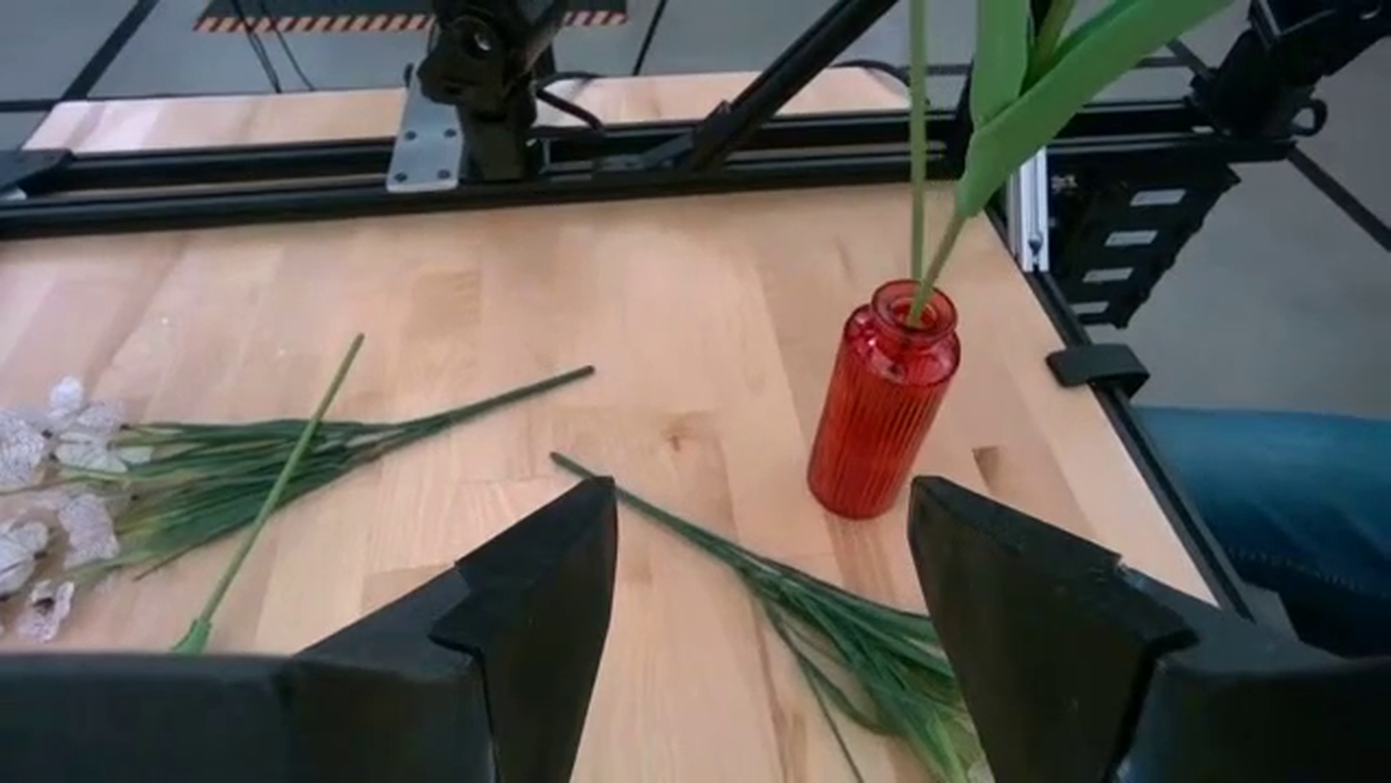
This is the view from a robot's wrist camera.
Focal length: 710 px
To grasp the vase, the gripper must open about 4.9 cm.
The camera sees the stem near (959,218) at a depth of 22.0 cm.
